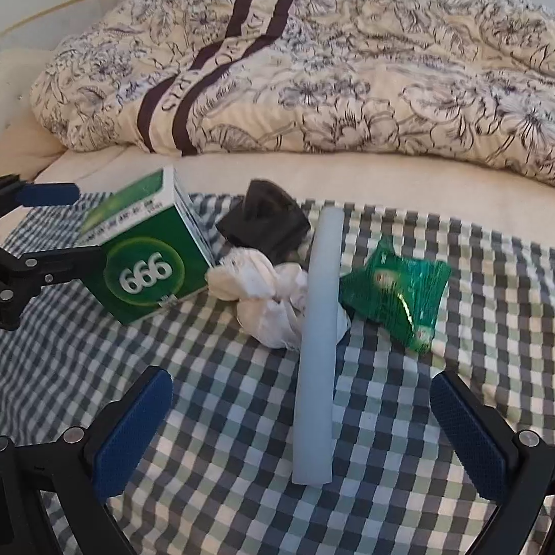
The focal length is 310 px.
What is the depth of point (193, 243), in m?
0.200
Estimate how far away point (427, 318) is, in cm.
18.2
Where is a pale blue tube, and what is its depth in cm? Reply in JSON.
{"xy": [318, 345], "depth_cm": 17.2}
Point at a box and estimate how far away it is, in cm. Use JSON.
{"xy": [147, 255], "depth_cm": 19.1}
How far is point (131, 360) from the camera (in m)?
0.203
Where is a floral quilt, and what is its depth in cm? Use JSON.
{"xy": [353, 68], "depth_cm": 35.6}
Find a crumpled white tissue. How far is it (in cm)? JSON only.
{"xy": [268, 295], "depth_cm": 19.3}
